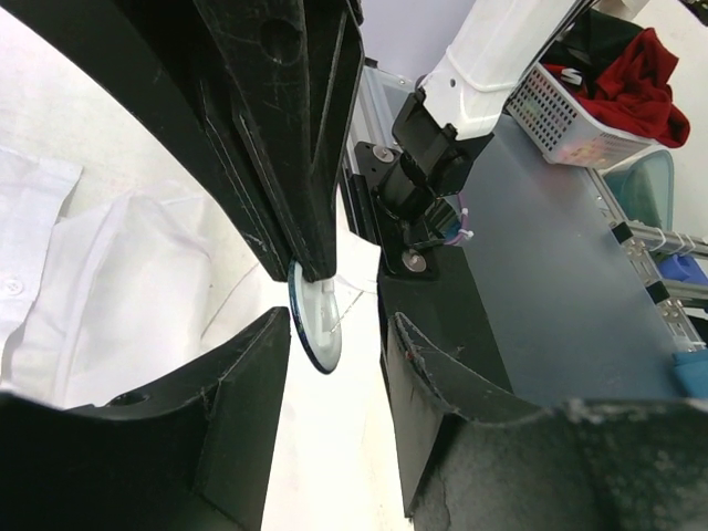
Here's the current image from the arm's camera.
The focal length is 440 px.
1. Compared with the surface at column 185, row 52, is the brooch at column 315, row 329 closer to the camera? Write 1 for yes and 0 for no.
0
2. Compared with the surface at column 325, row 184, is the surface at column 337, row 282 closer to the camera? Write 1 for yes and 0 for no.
0
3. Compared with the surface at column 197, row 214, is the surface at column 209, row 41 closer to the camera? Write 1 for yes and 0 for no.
1
